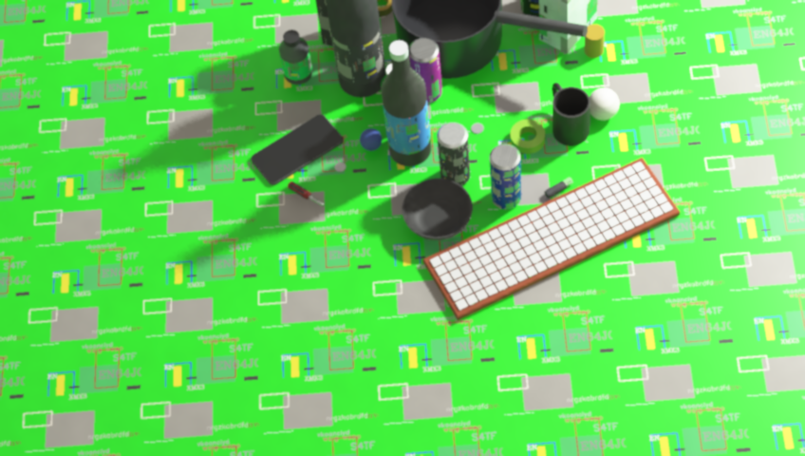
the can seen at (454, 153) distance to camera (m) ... 3.29
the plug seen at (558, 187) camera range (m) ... 3.36
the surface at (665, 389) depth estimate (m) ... 3.16
